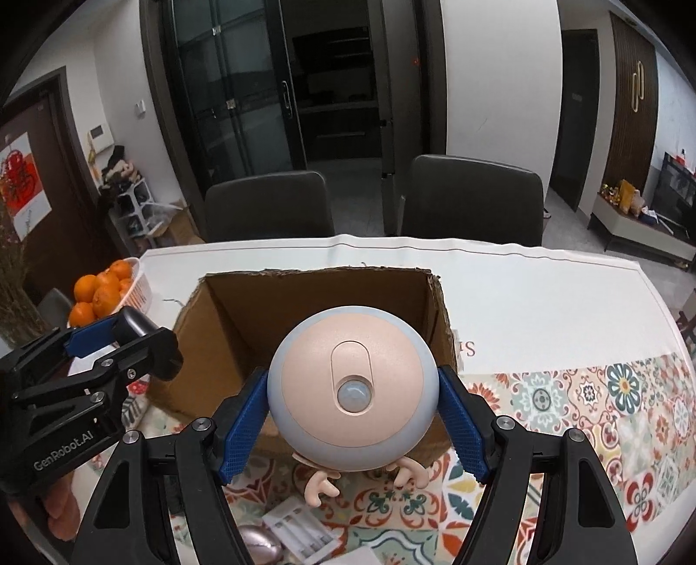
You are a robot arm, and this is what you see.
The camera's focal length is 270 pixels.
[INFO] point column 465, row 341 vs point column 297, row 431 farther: Point column 465, row 341.
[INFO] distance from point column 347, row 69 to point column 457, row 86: 231 centimeters.
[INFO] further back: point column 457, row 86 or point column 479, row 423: Point column 457, row 86.
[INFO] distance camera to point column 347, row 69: 225 centimeters.
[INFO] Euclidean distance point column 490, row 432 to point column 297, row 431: 7 centimeters.
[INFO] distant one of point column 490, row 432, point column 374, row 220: Point column 374, row 220.
